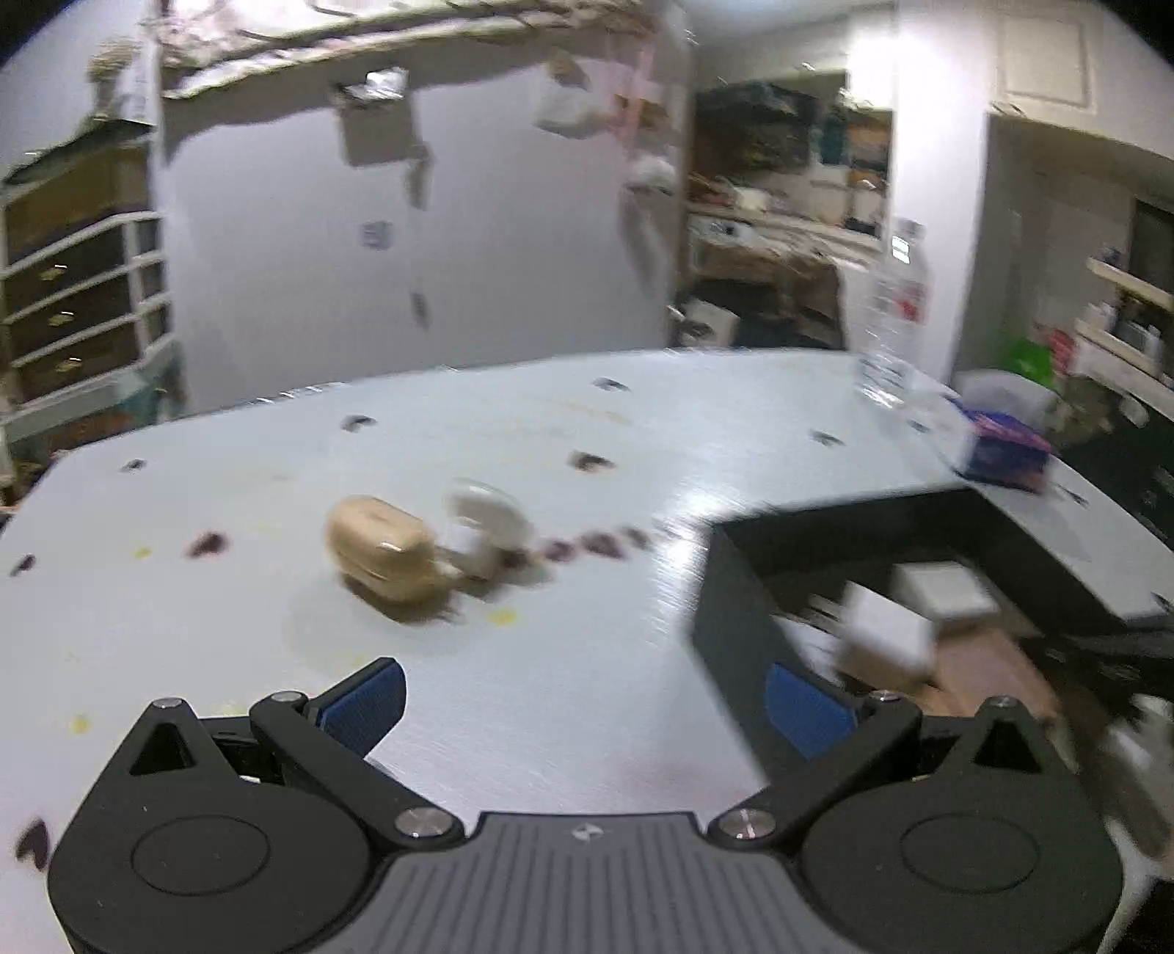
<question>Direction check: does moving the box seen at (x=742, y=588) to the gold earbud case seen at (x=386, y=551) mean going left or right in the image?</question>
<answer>left</answer>
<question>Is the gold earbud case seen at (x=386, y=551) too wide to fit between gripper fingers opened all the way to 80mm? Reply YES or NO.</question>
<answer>NO</answer>
